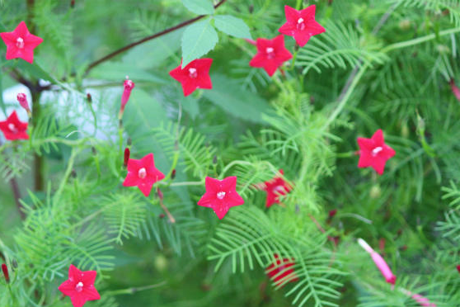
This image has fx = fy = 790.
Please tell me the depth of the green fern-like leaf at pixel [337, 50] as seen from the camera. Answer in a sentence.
The depth is 39.7 cm.
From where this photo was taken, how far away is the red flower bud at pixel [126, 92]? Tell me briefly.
Close to 36.3 cm.
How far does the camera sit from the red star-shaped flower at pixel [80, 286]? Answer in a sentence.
I'd estimate 35.1 cm.
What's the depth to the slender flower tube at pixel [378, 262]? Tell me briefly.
Close to 38.3 cm.
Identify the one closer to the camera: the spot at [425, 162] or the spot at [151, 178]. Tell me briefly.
Closer: the spot at [151, 178]
